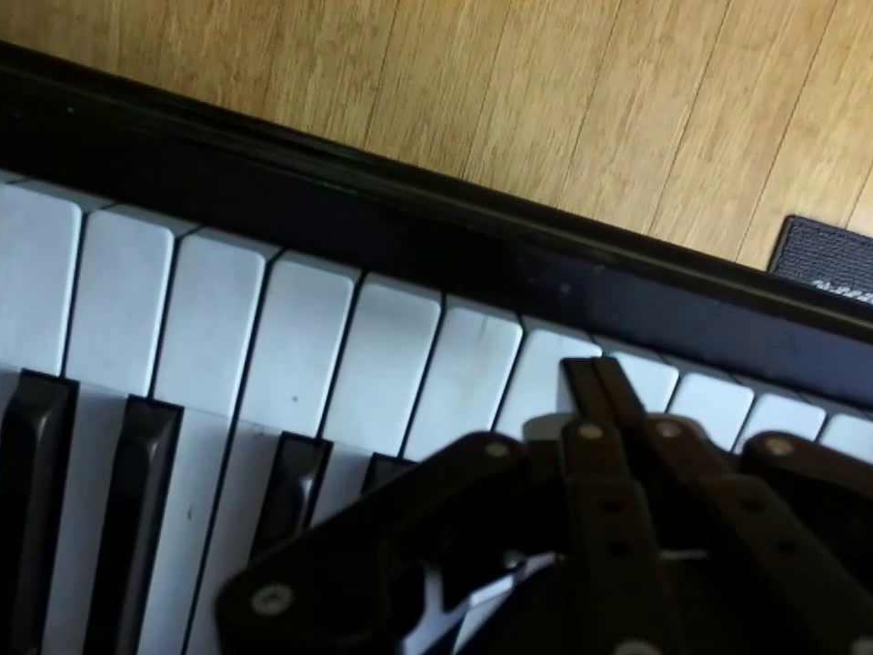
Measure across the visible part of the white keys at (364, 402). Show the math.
Physical span ≈ 2.2 cm
Endpoints: (333, 394), (409, 415)
Span in the image = sqrt((409 - 333)^2 + (415 - 394)^2) = 79 px
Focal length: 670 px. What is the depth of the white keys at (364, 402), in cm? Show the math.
Distance from the camera = focal length * physical span / span in the image = 670 * 2.2 / 79 = 18.7 cm
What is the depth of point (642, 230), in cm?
91.1
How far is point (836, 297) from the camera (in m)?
0.23
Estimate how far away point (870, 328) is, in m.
0.21
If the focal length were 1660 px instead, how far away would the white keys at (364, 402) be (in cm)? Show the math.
Distance from the camera = focal length * physical span / span in the image = 1660 * 2.2 / 79 = 46.2 cm
